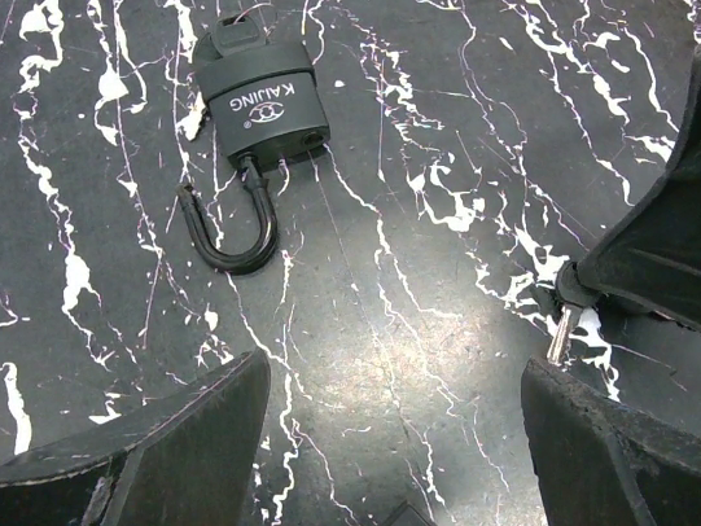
The key seen at (557, 349) lies at roughly 247 mm from the camera.
To be level with the black padlock seen at (258, 87), the gripper must still advance 154 mm.
The left/right displacement of the key seen at (557, 349) relative to the tool tip is 80 mm to the right.
